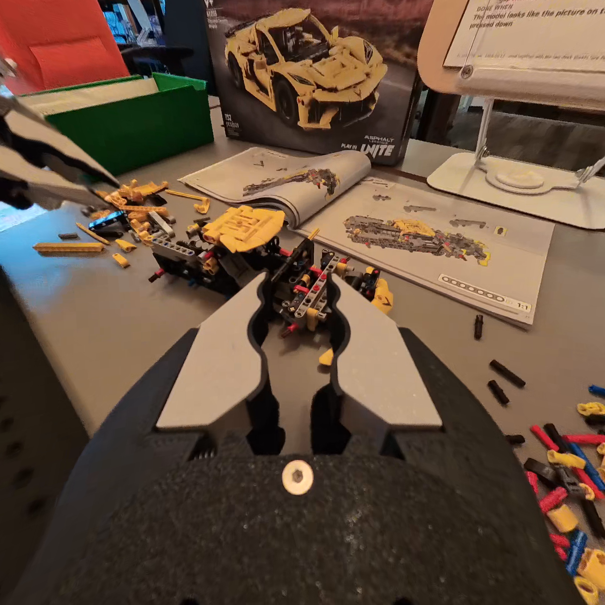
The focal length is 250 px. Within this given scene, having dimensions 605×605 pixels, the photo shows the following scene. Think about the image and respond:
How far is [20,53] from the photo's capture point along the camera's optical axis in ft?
2.14

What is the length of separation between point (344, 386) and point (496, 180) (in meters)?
0.47

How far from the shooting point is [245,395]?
6.9 centimetres

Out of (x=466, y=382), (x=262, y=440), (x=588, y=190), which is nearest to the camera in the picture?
(x=262, y=440)

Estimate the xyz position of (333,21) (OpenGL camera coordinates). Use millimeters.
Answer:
(44, 398, -360)

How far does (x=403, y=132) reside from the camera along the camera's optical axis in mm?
407

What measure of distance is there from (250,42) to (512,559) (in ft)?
2.06

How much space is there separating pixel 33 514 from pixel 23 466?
3.0cm

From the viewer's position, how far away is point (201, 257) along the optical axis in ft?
0.75

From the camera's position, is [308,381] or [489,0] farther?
[489,0]

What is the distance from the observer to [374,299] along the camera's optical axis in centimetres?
20.7

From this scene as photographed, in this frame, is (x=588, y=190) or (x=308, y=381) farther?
(x=588, y=190)

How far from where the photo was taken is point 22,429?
16.1 centimetres

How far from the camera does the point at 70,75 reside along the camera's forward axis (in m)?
0.72

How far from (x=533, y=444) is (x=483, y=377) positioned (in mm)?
46

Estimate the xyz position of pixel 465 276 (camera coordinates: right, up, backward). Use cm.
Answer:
(16.9, 2.7, -26.2)

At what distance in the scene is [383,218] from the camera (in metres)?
0.33

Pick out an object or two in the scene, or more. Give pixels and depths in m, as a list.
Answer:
- grey worktop (98, 327): 0.236 m
- half-built car (262, 258): 0.243 m
- open booklet (327, 183): 0.345 m
